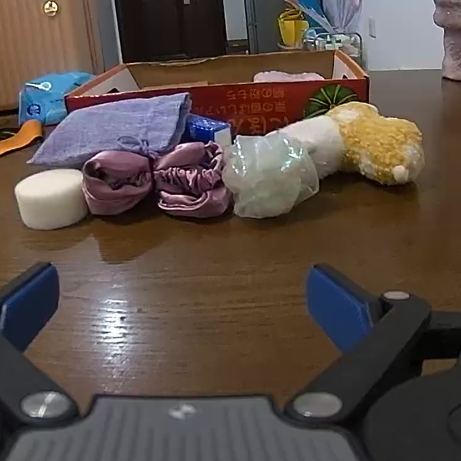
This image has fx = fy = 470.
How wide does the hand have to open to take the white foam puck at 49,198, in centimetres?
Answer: 5.6
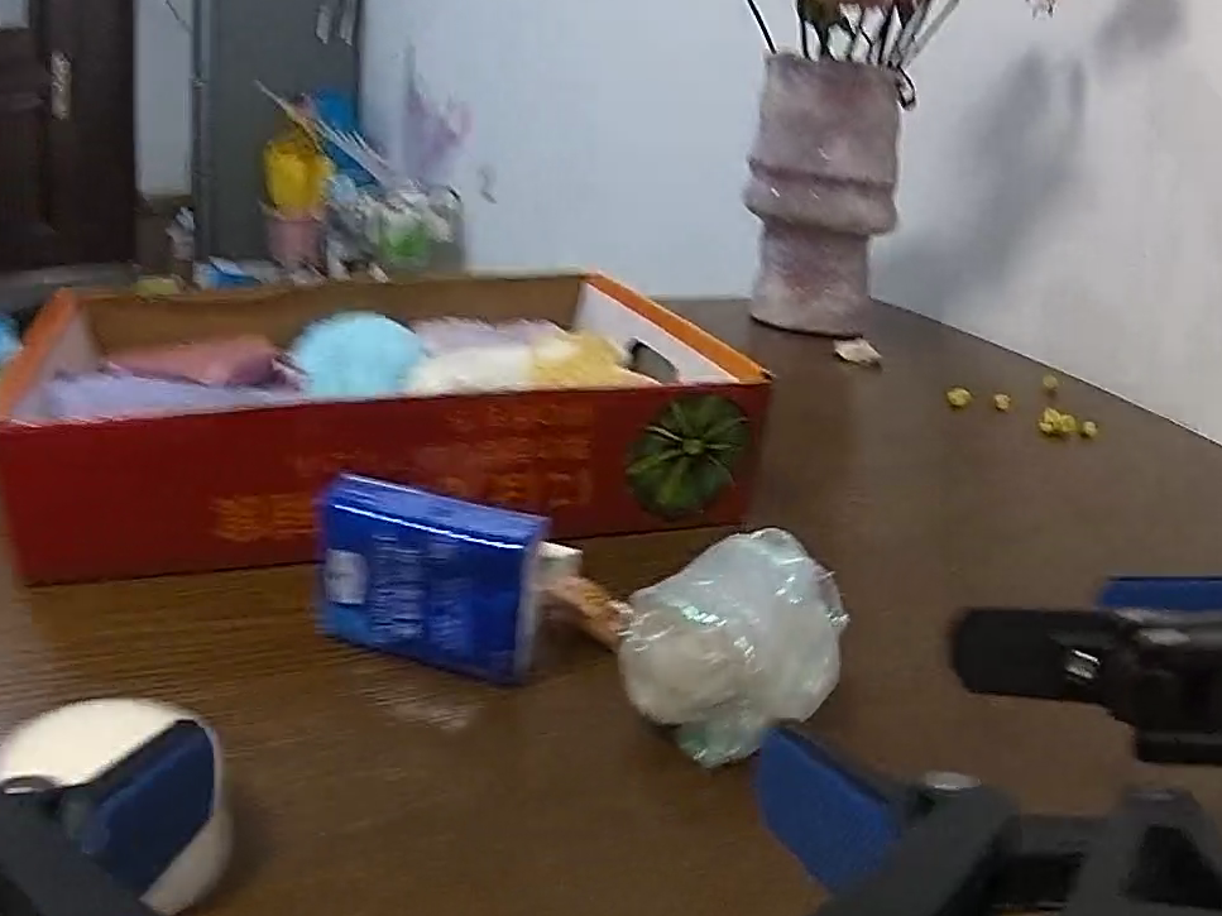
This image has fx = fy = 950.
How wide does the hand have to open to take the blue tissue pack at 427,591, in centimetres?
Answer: 7.7
